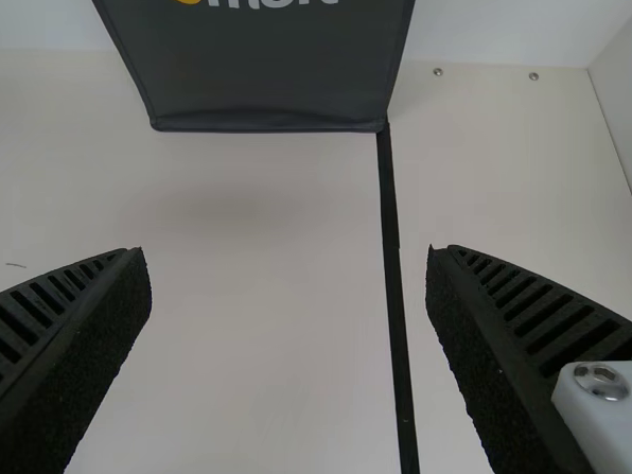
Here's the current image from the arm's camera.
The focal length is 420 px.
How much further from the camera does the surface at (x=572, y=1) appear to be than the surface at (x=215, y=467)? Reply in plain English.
Seen from the camera, the surface at (x=572, y=1) lies further off than the surface at (x=215, y=467) by about 13.7 cm.
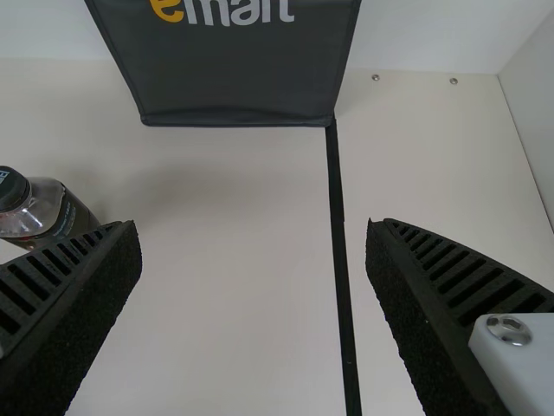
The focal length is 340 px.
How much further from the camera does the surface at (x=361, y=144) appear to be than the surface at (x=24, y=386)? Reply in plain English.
Seen from the camera, the surface at (x=361, y=144) lies further off than the surface at (x=24, y=386) by about 46.8 cm.
